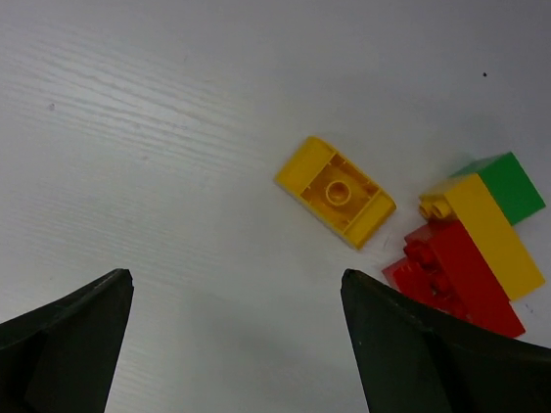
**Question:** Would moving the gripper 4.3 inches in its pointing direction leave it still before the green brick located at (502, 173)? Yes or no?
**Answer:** No

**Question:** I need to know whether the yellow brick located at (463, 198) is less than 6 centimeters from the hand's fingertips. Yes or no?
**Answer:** No

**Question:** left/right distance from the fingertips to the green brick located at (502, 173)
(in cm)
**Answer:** right: 12.9

